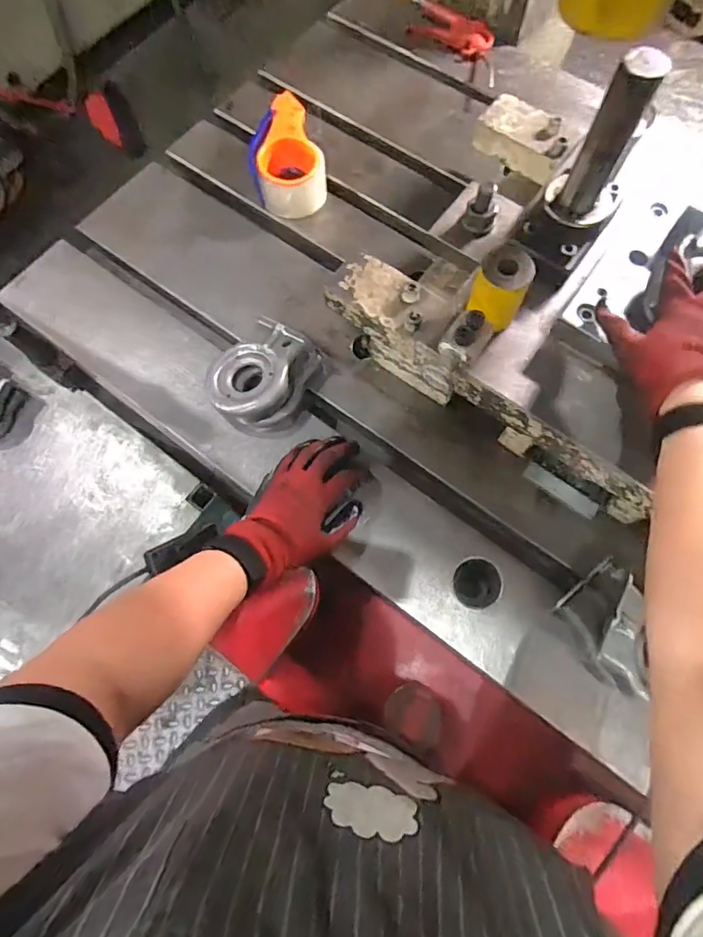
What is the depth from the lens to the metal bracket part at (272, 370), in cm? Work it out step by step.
Edges: (291, 328), (236, 427)
True span across the view ≈ 13.2 cm
Apparent span = √((291 - 236)² + (427 - 328)²) = 113 px
Focal length ≈ 490 px
Depth = focal length · true span / apparent span = 490 · 13.2 / 113 = 57.2 cm
